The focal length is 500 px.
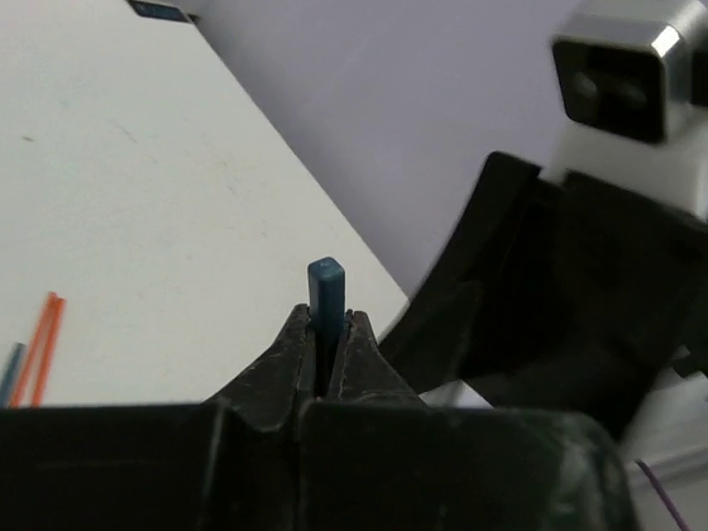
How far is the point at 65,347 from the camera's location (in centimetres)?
37.9

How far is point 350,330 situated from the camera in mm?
121

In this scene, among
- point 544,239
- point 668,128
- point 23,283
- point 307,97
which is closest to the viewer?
point 668,128

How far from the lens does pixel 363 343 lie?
11.1cm

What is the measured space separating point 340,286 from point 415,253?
0.732 metres

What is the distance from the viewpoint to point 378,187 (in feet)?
2.718

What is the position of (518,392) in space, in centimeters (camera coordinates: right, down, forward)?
(6.5, 5.0, 19.5)

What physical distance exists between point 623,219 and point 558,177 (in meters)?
0.033

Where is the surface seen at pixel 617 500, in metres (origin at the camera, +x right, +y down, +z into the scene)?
(0.016, 0.015, 0.031)

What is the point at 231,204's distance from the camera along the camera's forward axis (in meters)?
0.614

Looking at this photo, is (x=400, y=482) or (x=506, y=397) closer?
(x=400, y=482)

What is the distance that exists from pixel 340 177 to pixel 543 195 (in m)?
0.679

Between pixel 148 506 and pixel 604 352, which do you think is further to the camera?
pixel 604 352

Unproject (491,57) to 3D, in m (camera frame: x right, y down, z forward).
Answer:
(0.195, -0.295, 0.701)

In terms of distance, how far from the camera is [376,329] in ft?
2.269

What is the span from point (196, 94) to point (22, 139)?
0.939 ft

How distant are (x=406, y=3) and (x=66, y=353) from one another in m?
0.640

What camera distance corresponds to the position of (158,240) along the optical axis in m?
0.501

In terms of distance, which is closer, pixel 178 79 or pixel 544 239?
pixel 544 239

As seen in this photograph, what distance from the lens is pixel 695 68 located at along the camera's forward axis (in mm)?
150

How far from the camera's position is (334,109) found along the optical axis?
0.815 m

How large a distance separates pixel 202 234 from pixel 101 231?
0.374 feet

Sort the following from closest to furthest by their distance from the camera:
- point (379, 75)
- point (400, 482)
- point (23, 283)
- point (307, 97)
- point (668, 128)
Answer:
point (400, 482)
point (668, 128)
point (23, 283)
point (379, 75)
point (307, 97)
